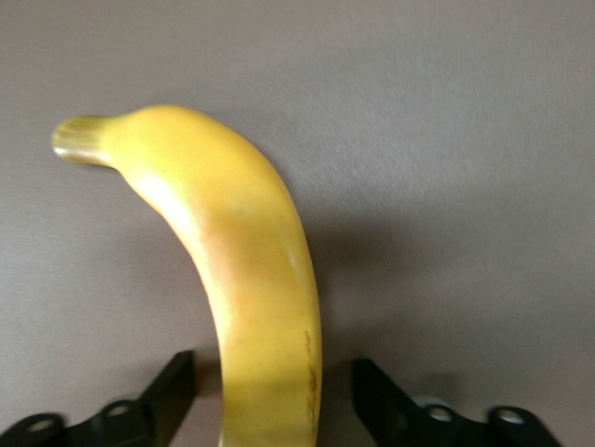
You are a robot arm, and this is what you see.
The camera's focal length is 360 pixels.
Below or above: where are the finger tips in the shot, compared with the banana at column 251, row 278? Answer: below
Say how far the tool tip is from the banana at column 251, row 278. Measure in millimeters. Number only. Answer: 71
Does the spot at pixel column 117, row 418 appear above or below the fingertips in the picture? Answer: below
